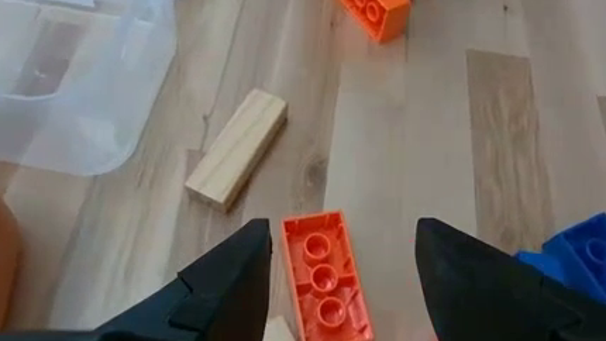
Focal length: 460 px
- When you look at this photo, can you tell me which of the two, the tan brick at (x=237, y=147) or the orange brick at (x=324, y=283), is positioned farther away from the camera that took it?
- The tan brick.
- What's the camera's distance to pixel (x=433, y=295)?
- Approx. 3.8 inches.
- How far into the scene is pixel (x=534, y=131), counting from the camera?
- Approx. 11.6 inches.
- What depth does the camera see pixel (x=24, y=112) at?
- Approx. 7.8 inches.
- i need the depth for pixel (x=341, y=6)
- Approx. 13.4 inches.
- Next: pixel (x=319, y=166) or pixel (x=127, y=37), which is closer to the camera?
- Pixel (x=127, y=37).
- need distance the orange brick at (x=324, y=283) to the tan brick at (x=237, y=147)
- Approx. 3.6 inches.
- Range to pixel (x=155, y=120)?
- Approx. 11.1 inches.
